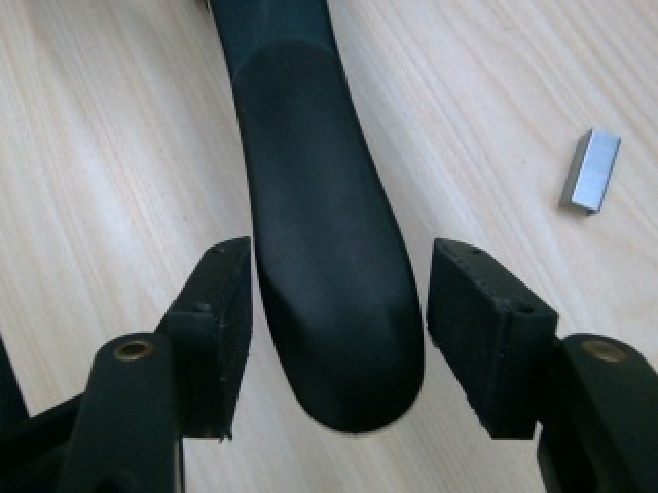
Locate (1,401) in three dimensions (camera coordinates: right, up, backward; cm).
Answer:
(-14.7, -7.0, -19.1)

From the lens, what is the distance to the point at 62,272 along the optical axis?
0.639 ft

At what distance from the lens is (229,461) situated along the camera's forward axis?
0.594 ft

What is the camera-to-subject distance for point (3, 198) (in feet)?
0.66

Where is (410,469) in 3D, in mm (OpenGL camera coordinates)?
(32, -89, -181)

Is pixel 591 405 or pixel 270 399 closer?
pixel 591 405

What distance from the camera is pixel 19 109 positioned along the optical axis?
0.21m

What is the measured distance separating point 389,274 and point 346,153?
3.1 centimetres

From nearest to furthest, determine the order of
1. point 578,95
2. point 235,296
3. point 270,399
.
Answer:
1. point 235,296
2. point 270,399
3. point 578,95

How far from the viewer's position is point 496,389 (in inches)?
2.97

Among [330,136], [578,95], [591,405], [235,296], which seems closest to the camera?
[591,405]

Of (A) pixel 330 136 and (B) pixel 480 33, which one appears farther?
(B) pixel 480 33

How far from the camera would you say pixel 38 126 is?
20.7cm

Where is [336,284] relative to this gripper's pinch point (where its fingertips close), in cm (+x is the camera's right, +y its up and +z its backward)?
(-0.1, -0.1, 2.1)

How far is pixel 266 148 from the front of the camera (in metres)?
0.11

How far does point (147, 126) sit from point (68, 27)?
0.07 meters

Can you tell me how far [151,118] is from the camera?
20.7 centimetres

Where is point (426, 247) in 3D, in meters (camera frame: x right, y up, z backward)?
(0.042, 0.000, -0.196)

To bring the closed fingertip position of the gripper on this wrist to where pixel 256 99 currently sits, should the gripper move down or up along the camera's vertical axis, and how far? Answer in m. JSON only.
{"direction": "up", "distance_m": 0.046}

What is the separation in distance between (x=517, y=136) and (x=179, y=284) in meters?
0.16

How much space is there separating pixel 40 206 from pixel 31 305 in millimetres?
46

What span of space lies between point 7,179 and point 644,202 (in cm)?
28.8

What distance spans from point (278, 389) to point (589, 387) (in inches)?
5.63

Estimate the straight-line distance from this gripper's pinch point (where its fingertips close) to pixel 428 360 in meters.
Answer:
0.09

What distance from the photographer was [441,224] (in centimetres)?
19.8

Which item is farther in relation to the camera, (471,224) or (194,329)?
(471,224)

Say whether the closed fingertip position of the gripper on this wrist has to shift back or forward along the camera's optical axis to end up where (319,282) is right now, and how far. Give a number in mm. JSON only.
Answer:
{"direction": "back", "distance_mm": 21}
